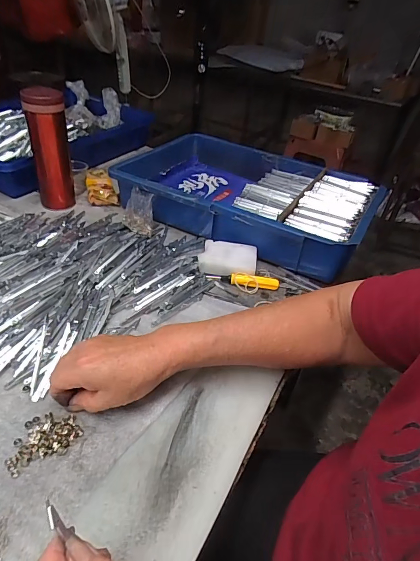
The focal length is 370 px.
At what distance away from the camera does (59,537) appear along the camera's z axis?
22.1cm

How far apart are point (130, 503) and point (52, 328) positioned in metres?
0.20

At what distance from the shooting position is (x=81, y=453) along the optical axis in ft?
1.05

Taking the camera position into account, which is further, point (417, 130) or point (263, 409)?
point (417, 130)

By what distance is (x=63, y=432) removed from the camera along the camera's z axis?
32.8cm

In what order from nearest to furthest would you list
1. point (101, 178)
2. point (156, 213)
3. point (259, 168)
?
point (156, 213), point (101, 178), point (259, 168)

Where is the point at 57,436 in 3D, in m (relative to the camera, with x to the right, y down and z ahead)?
(-0.135, 0.139, 0.323)

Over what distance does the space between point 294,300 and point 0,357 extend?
1.018 feet

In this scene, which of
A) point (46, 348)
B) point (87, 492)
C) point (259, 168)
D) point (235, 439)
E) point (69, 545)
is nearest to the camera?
point (69, 545)

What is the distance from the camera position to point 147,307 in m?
0.46

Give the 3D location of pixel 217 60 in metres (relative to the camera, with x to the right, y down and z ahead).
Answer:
(0.035, -1.004, 1.684)

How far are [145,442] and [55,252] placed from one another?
0.976 ft

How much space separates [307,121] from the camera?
1.49 meters

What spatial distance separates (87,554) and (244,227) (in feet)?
1.40

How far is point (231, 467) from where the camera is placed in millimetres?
315

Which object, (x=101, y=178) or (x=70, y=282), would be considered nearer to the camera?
(x=70, y=282)

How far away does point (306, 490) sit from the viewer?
0.37 meters

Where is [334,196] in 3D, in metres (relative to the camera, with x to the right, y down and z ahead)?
(0.207, -0.140, 0.610)

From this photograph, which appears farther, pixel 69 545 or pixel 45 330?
pixel 45 330

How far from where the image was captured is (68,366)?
0.32 m

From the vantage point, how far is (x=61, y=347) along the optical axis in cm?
39.6

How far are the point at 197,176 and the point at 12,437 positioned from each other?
60.6cm

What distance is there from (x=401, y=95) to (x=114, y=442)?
1.71 m
